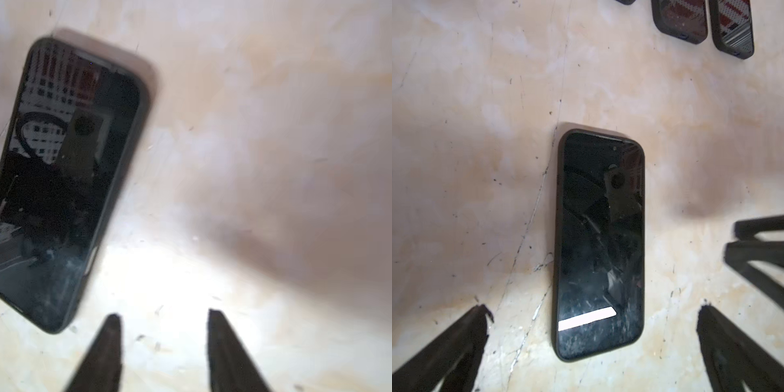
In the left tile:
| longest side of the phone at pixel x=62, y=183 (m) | 0.16 |
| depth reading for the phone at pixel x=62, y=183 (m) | 0.15 |
